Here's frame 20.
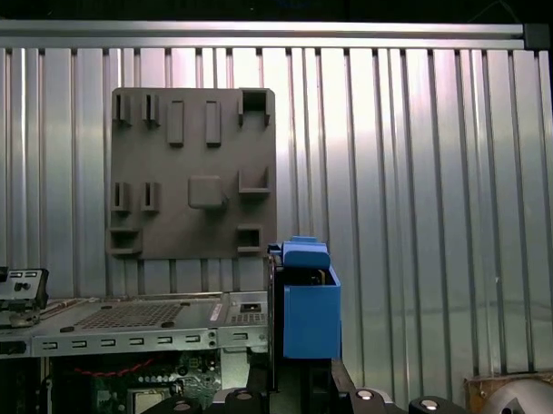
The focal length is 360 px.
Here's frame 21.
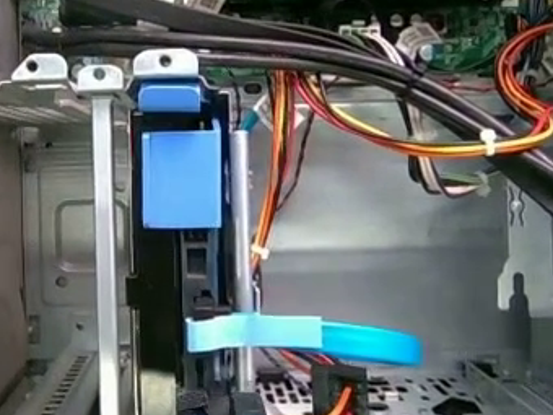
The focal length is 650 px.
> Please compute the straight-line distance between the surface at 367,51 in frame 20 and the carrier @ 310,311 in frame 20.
~0.46m
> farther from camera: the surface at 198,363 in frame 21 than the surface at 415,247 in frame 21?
nope
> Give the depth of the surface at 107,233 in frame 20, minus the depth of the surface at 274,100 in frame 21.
0.15m
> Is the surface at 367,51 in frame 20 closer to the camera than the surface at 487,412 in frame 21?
nope
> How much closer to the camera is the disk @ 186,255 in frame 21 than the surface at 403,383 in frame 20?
0.29m
